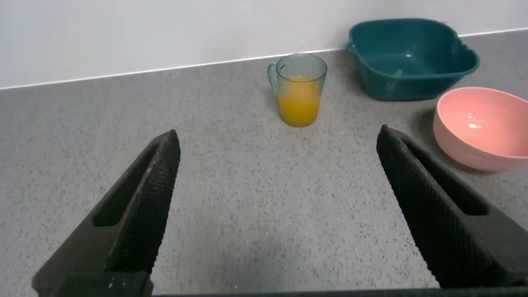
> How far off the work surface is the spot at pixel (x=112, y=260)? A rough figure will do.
296 mm
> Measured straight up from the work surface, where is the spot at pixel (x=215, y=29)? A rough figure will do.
78 mm
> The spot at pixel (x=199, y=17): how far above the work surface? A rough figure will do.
109 mm
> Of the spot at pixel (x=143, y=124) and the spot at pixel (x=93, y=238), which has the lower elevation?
The spot at pixel (x=143, y=124)
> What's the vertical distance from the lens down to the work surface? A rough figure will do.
363 mm
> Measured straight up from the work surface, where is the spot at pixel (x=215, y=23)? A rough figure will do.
91 mm
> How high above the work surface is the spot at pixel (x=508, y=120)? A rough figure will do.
46 mm
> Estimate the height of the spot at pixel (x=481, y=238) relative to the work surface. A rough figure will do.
290 mm
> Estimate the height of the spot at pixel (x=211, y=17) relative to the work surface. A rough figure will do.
106 mm
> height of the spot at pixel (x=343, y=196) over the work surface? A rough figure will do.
0 mm
